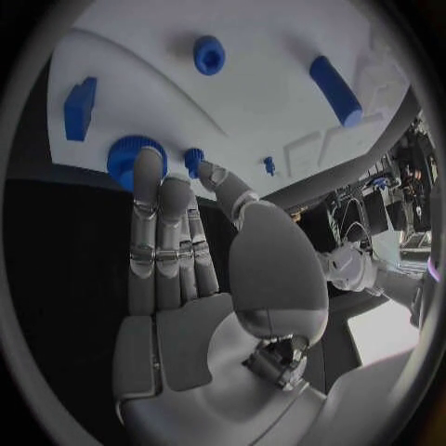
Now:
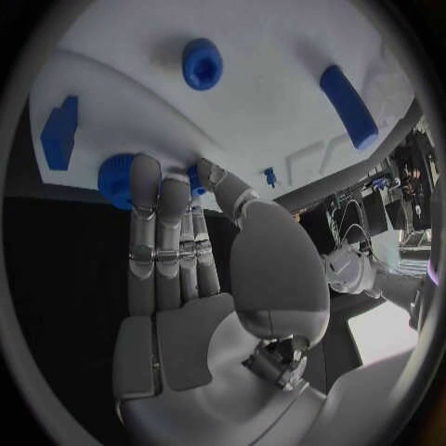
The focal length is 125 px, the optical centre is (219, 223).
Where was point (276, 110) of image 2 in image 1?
[272, 98]
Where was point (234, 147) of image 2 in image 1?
[235, 133]
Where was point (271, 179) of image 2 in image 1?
[271, 168]
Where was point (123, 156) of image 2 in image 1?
[132, 138]
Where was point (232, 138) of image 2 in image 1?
[233, 124]
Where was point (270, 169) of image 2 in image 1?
[269, 158]
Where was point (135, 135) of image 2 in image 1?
[145, 117]
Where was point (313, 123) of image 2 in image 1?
[308, 112]
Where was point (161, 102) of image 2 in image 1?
[171, 88]
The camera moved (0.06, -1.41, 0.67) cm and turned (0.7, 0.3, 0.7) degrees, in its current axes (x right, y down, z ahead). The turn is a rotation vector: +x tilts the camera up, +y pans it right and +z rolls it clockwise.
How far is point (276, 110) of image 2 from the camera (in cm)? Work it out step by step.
In image 1: (272, 98)
Lens distortion: too large to triangulate
Depth: about 6.8 cm
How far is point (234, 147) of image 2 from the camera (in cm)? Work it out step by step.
In image 1: (235, 133)
Lens distortion: too large to triangulate
Depth: about 9.7 cm
